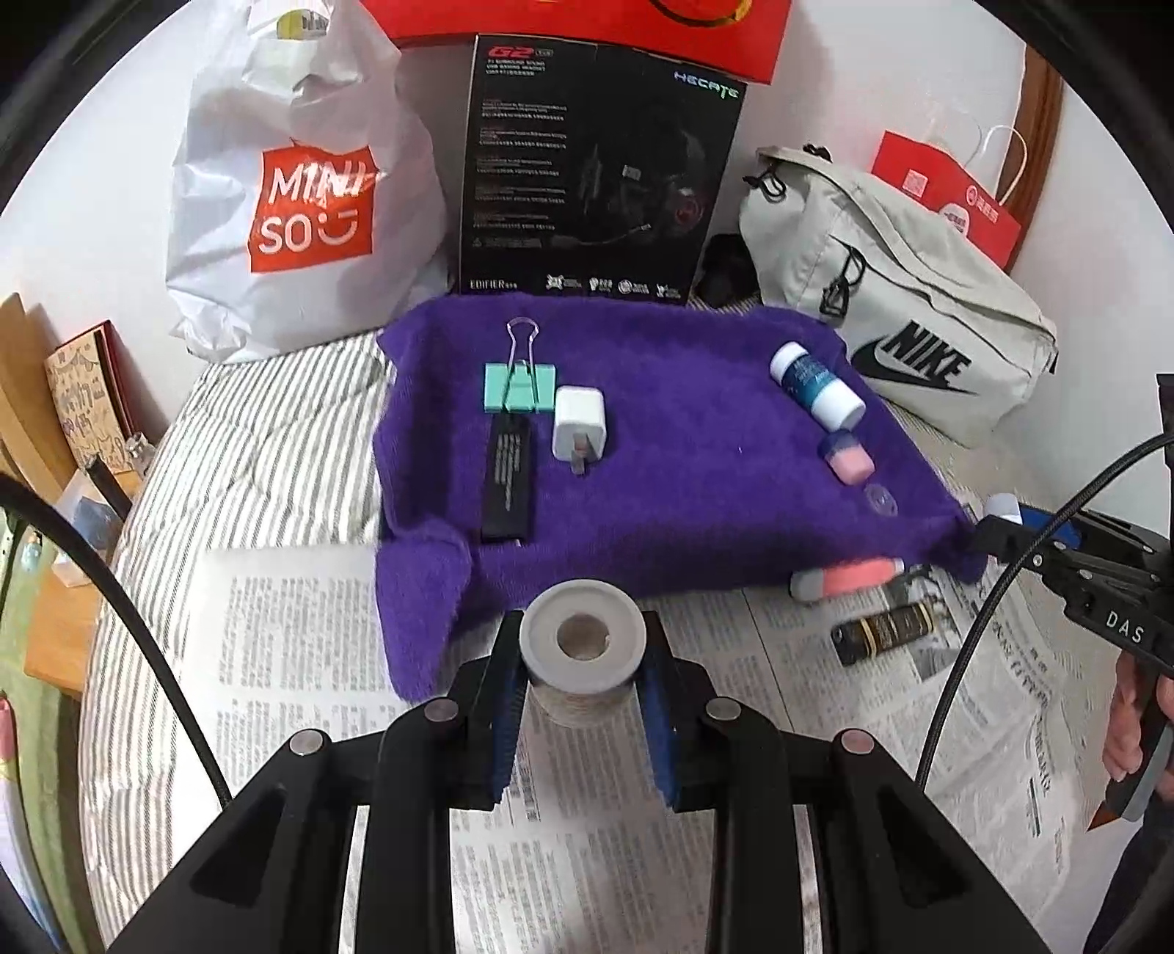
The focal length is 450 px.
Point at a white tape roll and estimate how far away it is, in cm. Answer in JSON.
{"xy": [585, 637], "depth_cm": 10.7}
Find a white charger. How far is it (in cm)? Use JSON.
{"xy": [580, 428], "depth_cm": 22.3}
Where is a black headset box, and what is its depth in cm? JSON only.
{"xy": [596, 150], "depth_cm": 26.0}
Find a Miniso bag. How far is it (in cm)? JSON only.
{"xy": [307, 203], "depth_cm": 18.7}
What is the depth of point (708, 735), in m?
0.07
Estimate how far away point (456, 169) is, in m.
0.26
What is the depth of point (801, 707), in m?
0.17
